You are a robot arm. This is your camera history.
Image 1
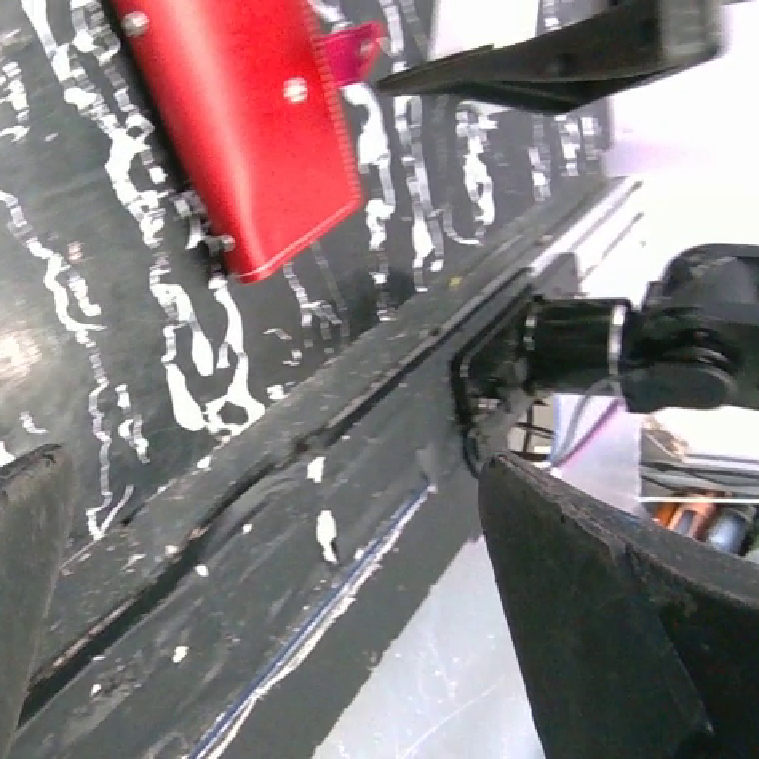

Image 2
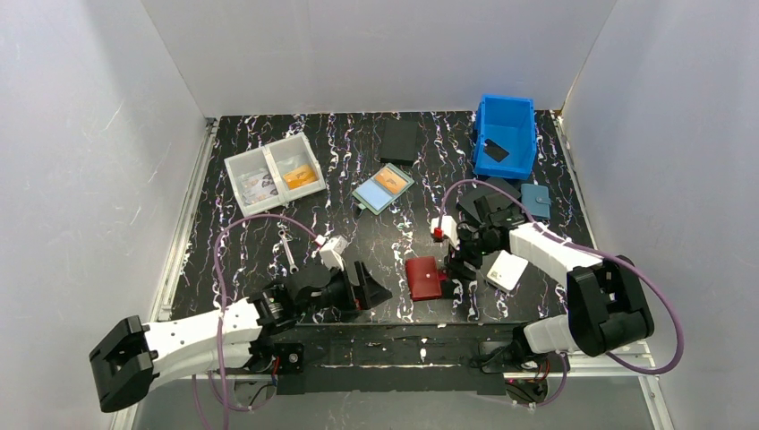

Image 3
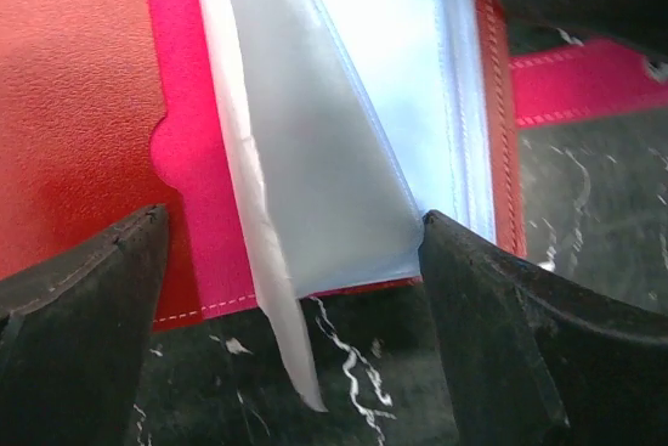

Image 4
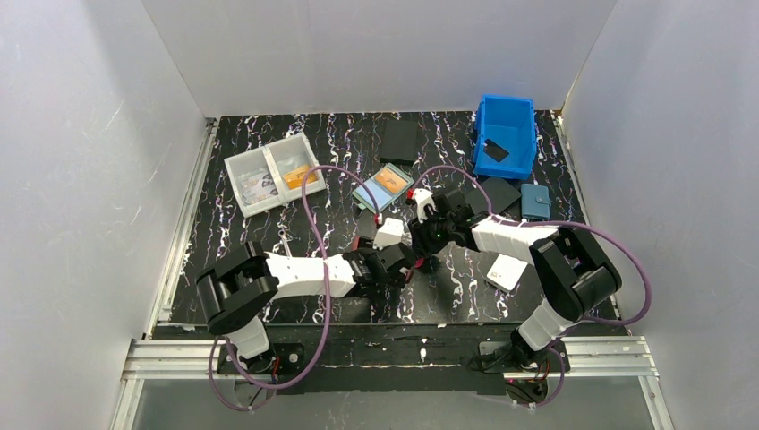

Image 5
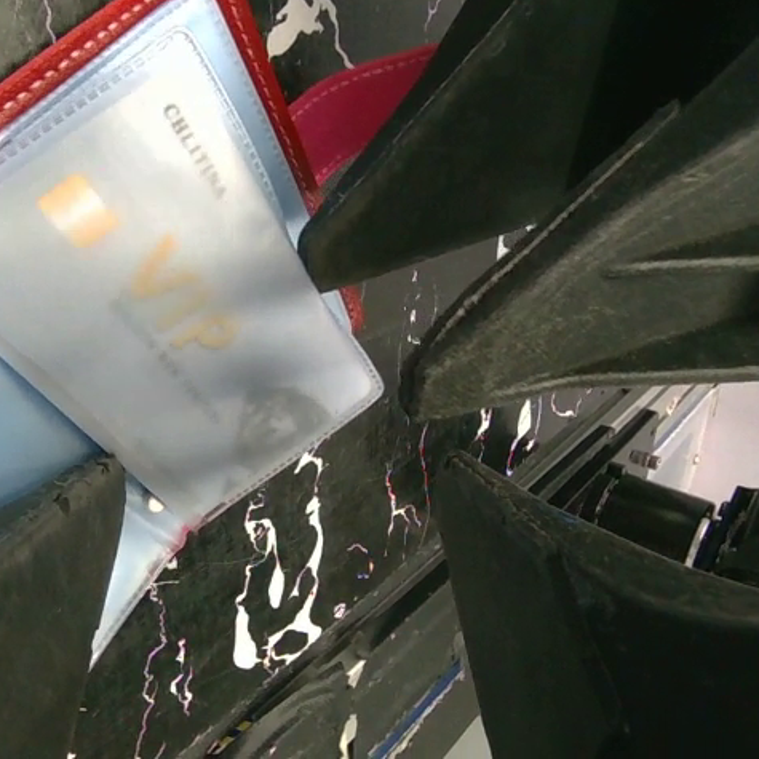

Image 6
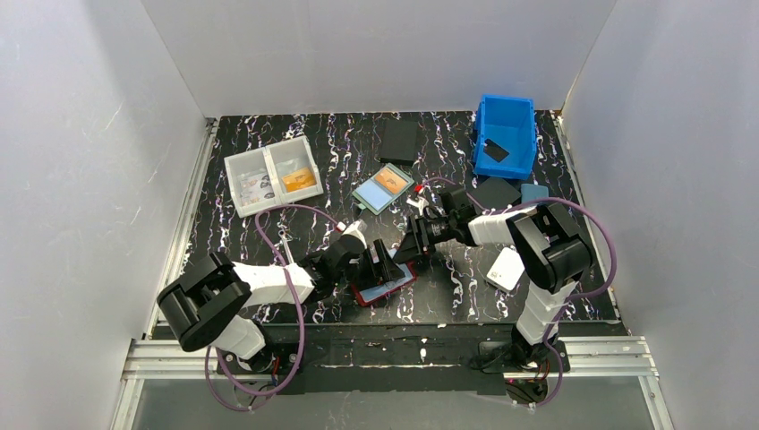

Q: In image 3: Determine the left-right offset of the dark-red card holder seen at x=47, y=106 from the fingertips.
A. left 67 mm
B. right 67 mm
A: A. left 67 mm
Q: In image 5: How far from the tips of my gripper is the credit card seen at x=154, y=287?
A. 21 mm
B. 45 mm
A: B. 45 mm
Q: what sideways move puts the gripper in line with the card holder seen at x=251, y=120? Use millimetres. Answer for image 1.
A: left 9 mm
